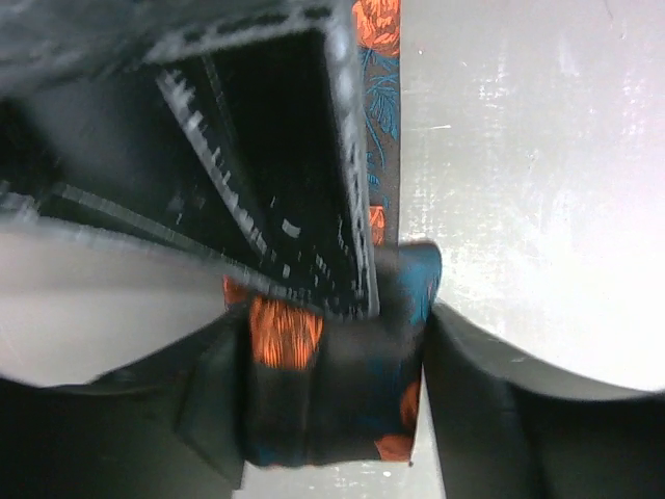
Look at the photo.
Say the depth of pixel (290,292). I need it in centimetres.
10.1 cm
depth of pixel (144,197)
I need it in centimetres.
7.8 cm
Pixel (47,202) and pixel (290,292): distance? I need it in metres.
0.053 m
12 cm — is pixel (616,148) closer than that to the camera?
no
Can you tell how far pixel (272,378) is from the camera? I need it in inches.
4.2 in
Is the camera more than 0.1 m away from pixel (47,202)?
no
